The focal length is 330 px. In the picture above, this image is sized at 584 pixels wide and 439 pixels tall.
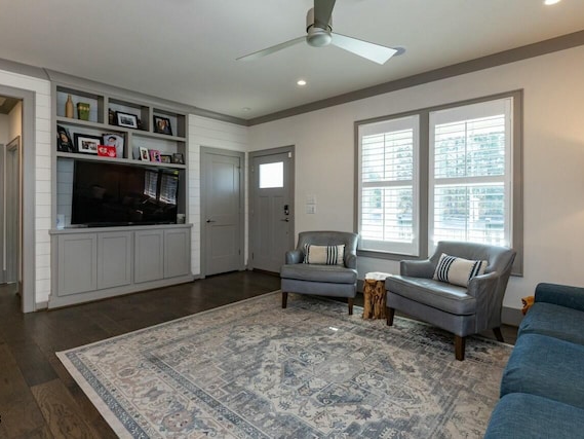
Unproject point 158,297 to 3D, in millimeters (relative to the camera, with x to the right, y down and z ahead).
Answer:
(-1758, 1029, 4362)

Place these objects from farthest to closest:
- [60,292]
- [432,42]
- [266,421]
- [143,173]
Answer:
1. [143,173]
2. [60,292]
3. [432,42]
4. [266,421]

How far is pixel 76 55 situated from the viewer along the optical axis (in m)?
3.44

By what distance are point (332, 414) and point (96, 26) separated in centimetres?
356

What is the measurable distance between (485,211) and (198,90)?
12.7ft

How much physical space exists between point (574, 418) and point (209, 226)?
505 cm

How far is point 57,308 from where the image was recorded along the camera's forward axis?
3883 millimetres

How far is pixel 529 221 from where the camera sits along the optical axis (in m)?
3.23

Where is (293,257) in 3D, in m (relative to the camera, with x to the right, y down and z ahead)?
(0.01, 0.49, 4.25)

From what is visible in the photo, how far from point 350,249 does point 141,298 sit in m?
2.80

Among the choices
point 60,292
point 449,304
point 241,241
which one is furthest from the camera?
point 241,241

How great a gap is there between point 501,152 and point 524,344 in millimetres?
2257

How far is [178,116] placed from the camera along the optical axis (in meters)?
5.29

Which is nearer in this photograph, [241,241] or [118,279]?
[118,279]

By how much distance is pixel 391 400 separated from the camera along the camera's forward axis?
206cm

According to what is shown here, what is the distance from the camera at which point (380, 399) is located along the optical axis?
6.78ft

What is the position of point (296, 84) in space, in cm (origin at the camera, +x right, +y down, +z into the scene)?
(5, -175, 430)

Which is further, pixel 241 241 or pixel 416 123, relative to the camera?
pixel 241 241

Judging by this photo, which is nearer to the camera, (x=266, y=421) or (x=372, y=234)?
(x=266, y=421)

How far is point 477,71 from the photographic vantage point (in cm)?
353

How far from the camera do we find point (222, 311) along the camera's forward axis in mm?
3788

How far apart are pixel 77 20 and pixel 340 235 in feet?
11.6

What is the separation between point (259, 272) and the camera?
594 centimetres
